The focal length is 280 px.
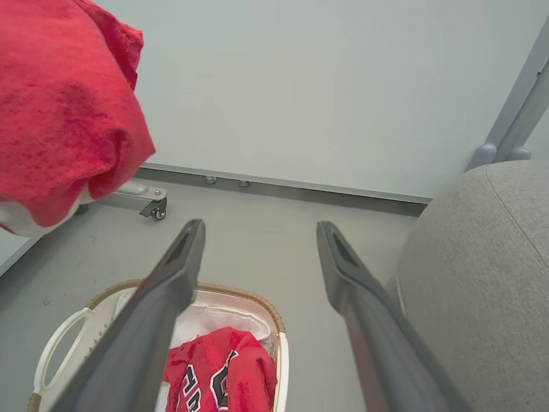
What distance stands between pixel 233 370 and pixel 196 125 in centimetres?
56.4

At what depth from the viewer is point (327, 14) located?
506 millimetres

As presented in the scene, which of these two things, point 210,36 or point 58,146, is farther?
point 210,36

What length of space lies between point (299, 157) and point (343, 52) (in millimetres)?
247

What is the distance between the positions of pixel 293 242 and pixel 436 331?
0.39 m

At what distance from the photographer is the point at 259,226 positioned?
28.69 inches

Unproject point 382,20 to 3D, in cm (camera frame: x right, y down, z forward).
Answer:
(19.1, -32.7, 50.1)

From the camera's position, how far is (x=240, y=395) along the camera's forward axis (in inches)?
11.68

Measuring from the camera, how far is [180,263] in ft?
0.28

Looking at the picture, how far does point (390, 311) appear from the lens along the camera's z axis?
0.236 ft

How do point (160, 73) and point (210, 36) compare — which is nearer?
point (210, 36)

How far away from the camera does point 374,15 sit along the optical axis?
1.632 feet

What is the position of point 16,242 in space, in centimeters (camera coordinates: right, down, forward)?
(-53.3, 7.6, 52.3)

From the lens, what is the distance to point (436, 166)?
65.9 centimetres

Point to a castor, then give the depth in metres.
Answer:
(158, 209), 0.713 metres

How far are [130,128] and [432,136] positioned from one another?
2.117 feet

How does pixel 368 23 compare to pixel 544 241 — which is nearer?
pixel 544 241

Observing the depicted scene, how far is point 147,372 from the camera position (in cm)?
5.9
